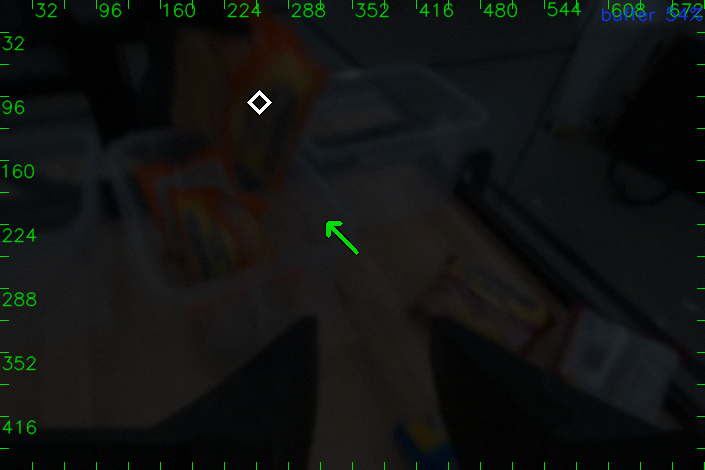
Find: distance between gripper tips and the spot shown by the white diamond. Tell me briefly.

Something like 23.6 cm.

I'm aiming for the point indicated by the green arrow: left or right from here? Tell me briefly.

Going by the photo, left.

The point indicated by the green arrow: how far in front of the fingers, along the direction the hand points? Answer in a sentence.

That'd be 33.2 cm.

